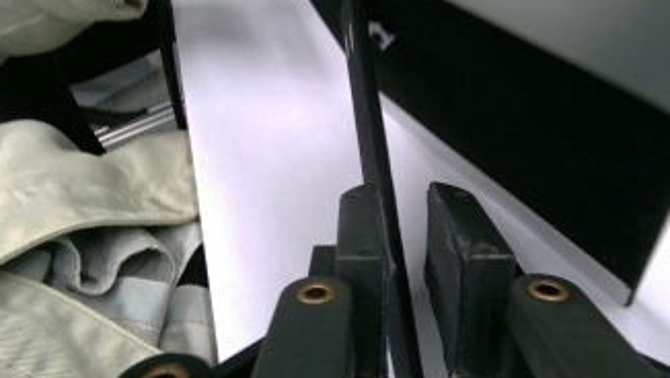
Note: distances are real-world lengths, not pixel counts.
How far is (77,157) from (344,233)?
0.283 metres

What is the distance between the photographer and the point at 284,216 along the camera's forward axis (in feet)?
0.747

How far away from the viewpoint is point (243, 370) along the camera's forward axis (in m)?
0.067

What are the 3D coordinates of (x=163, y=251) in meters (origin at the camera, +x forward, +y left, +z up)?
(0.275, 0.102, -0.038)

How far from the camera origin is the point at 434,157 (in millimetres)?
222

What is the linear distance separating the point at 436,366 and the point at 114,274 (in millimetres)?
186

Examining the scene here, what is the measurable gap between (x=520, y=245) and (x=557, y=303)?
0.127 meters

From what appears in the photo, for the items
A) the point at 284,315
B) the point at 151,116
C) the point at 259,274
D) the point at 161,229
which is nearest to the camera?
the point at 284,315

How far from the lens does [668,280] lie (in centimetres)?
16.0

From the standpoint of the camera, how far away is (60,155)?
0.295 metres

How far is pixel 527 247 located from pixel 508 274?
4.81 inches

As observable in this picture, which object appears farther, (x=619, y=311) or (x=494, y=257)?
(x=619, y=311)

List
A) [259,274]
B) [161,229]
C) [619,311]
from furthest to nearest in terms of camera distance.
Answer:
[161,229], [259,274], [619,311]

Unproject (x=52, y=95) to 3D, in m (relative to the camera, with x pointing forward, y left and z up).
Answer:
(0.482, 0.292, 0.097)

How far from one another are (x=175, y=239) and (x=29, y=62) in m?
0.289

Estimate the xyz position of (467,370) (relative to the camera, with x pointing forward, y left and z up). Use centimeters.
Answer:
(7.8, -2.4, -3.3)

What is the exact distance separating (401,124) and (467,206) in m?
0.154

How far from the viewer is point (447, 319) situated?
0.083 meters

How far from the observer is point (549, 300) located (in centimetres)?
6.5

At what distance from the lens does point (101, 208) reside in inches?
10.42

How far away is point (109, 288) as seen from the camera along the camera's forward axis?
0.261m

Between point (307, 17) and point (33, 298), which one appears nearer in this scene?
point (33, 298)

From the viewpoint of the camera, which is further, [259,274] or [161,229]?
[161,229]
